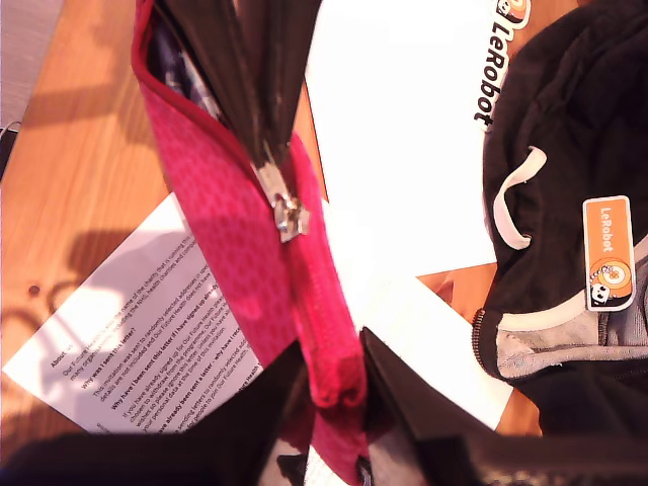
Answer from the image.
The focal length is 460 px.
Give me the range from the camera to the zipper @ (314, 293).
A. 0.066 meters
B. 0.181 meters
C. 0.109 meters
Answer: C
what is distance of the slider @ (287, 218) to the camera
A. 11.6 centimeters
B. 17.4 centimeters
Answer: A
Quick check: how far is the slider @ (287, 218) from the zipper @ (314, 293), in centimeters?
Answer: 2.1 centimeters
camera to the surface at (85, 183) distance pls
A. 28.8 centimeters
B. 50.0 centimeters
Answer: A
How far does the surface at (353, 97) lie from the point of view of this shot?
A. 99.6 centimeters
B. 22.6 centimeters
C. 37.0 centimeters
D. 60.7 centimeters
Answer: C
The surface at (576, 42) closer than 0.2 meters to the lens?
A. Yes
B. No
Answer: B
